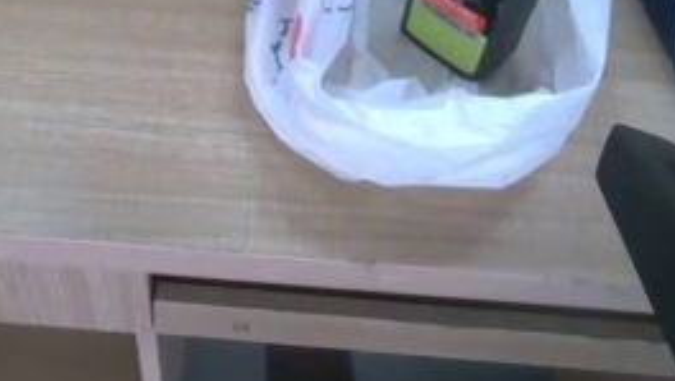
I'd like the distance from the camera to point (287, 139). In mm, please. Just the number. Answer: 419
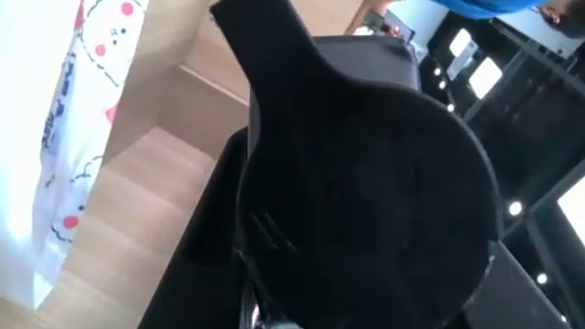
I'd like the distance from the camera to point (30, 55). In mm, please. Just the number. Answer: 238
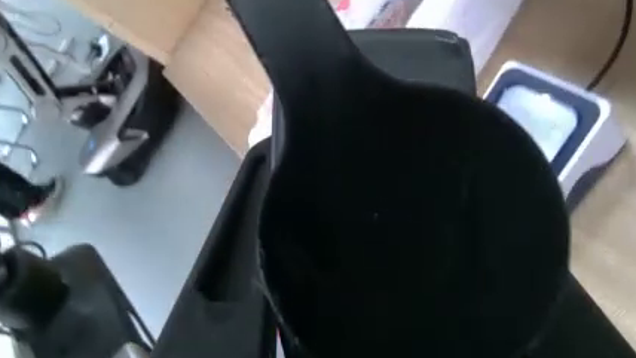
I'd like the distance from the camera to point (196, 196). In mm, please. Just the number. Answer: 1837
